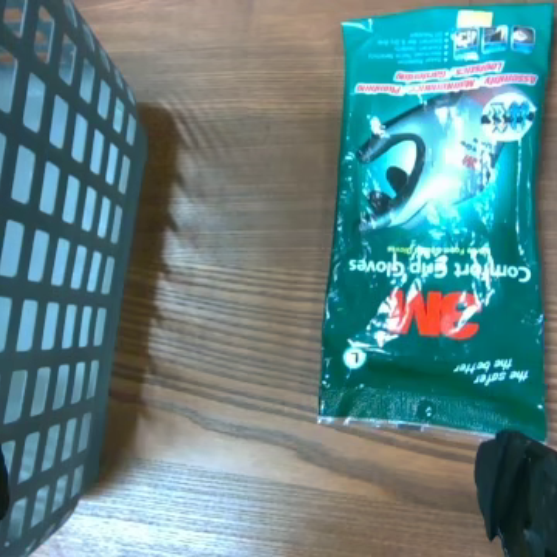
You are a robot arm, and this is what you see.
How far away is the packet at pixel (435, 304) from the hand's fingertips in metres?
0.268 m
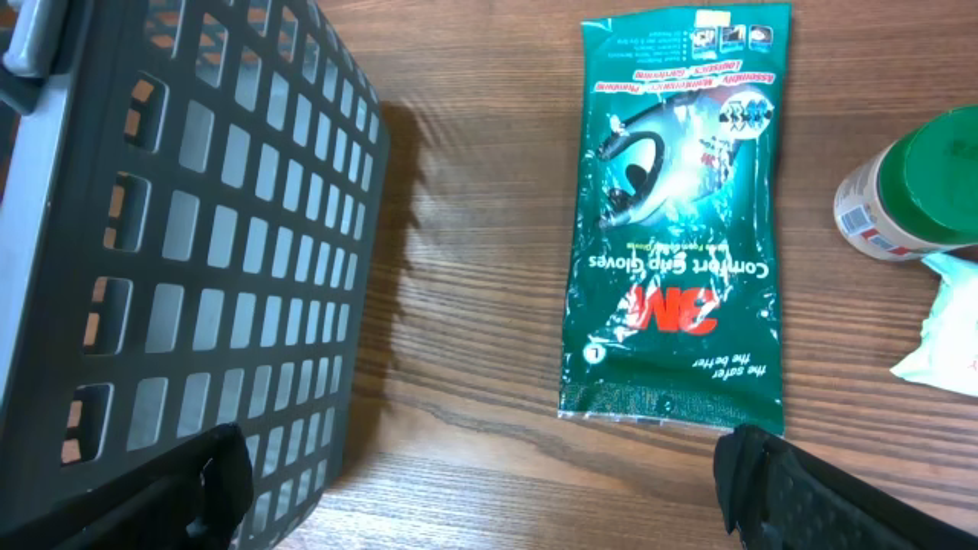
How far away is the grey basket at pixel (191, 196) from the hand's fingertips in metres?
0.168 m
